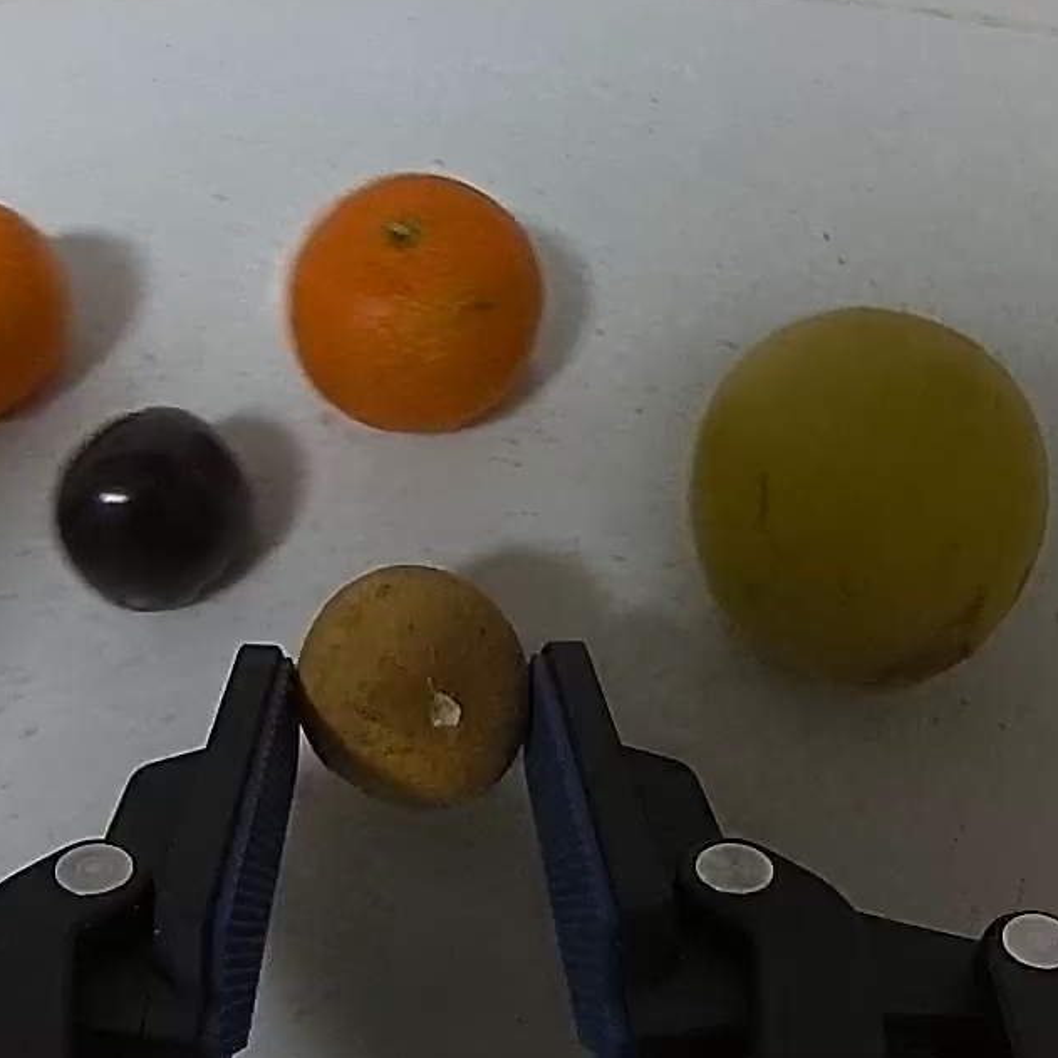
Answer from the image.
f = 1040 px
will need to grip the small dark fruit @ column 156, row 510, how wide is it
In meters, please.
0.029
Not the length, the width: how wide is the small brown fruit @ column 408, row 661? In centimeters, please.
2.5
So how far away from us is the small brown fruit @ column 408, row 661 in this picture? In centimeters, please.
11.1
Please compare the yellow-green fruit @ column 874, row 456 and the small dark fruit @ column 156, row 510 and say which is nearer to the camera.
yellow-green fruit
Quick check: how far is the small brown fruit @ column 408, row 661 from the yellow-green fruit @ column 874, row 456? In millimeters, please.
58
